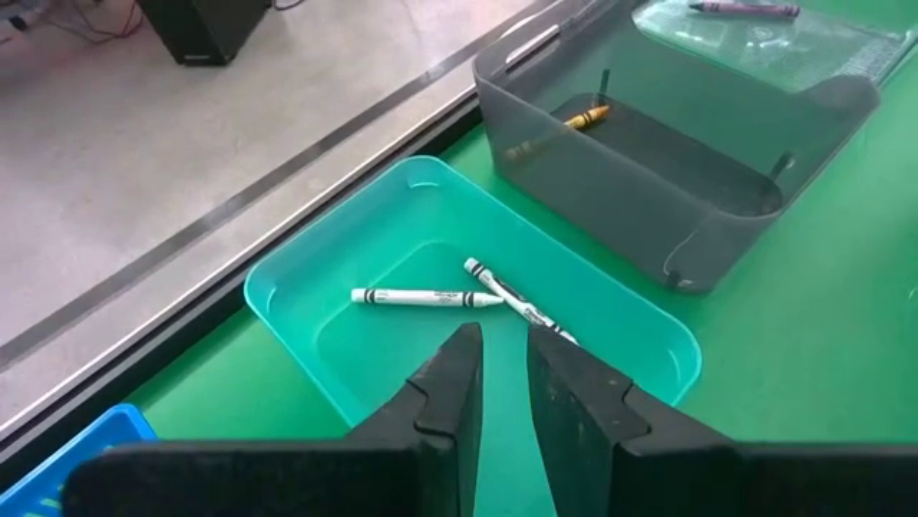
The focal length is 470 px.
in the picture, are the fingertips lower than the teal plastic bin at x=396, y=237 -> Yes.
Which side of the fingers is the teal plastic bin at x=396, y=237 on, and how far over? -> 2.1 inches to the left.
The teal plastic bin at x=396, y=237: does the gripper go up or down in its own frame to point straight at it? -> Down.
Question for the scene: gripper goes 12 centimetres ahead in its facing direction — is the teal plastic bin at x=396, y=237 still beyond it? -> Yes.
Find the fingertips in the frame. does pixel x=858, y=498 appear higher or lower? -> Lower.
